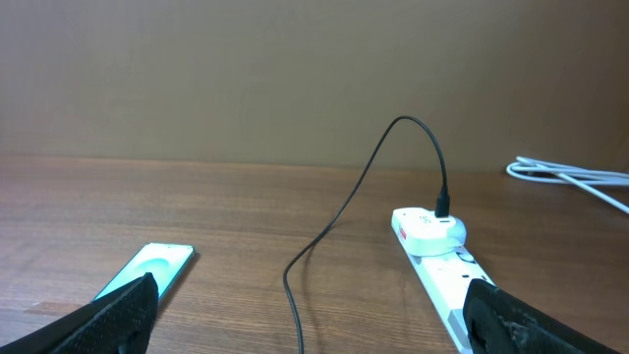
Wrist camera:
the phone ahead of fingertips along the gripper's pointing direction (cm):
22.5
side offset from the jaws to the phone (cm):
left: 17.6
